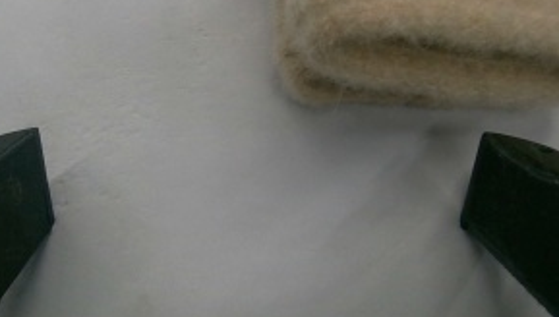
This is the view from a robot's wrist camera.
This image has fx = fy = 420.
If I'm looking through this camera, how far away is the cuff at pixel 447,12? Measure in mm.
79
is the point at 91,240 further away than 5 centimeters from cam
yes
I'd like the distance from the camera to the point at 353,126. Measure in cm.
11.1
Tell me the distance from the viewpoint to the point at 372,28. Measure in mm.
80
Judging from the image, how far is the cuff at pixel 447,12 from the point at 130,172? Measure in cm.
7.4
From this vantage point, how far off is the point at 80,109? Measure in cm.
10.2
